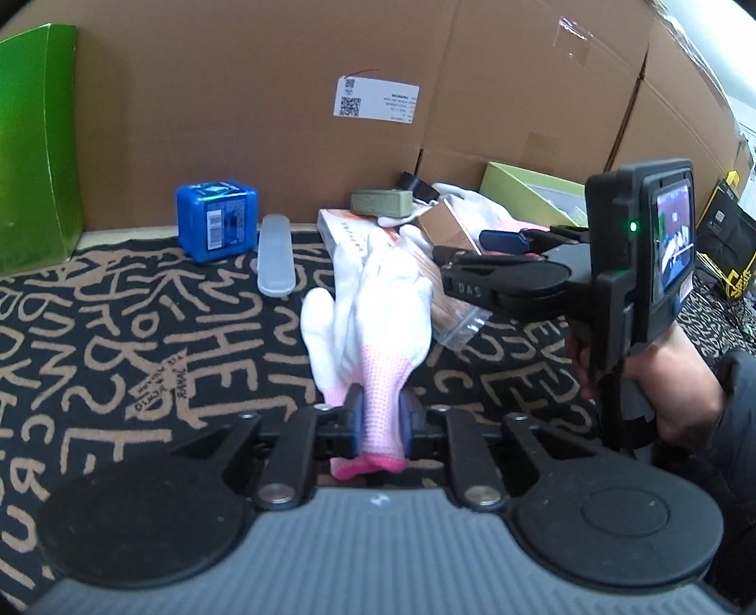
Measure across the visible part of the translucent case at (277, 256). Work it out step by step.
Real span: about 2.9 cm
Edge pixels: (257, 256), (293, 256)
Apparent span = 293 - 257 = 36 px
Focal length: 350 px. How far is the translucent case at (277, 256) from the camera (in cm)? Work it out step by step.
Distance = focal length * real span / apparent span = 350 * 2.9 / 36 = 28.2 cm
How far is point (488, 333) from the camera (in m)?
0.267
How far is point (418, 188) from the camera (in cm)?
34.3
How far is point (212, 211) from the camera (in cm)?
23.9
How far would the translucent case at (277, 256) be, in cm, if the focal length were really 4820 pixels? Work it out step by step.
Distance = focal length * real span / apparent span = 4820 * 2.9 / 36 = 388.3 cm
